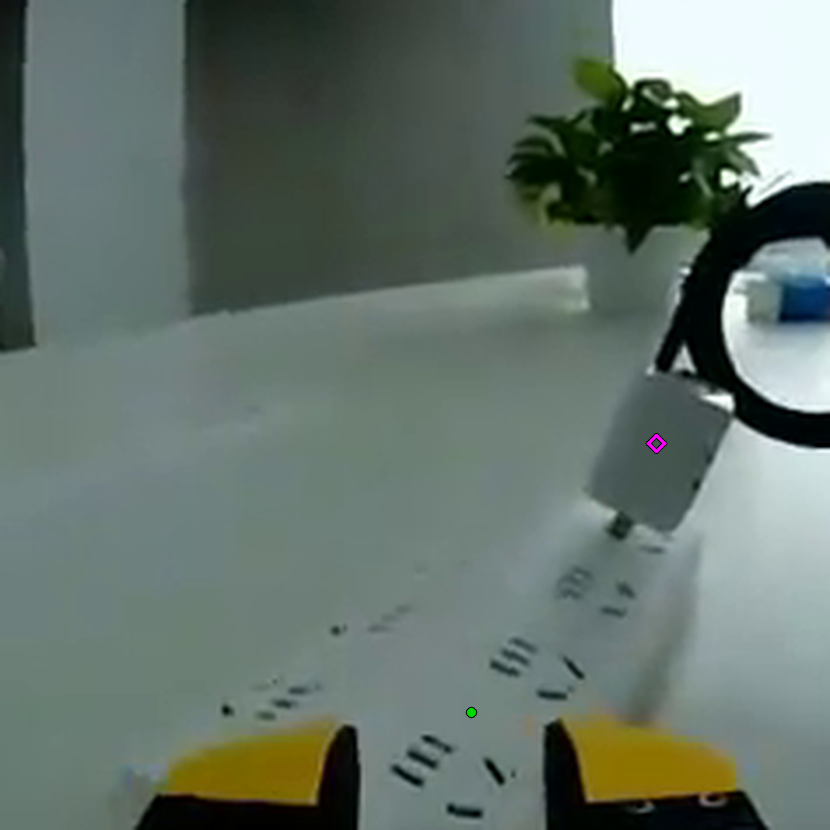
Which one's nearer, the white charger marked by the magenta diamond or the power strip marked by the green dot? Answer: power strip
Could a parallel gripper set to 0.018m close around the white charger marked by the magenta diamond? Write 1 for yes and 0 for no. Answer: 0
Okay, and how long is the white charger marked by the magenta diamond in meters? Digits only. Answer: 0.053
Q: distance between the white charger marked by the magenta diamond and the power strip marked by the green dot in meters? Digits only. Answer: 0.109
